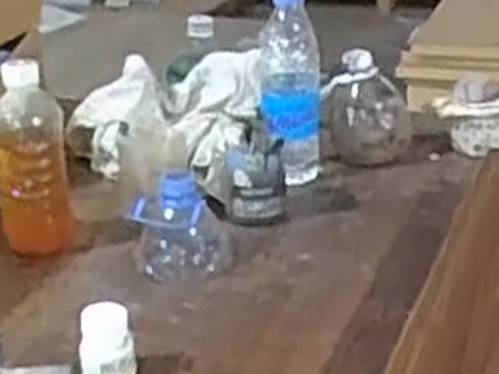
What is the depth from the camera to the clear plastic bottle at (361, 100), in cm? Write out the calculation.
Edges: (366, 49), (366, 166)
Actual size across the line of sight ≈ 13.6 cm
Size in pixels = 166 - 49 = 117 px
Focal length ≈ 1070 px
Depth = focal length * actual size / size in pixels = 1070 * 13.6 / 117 = 124.4 cm
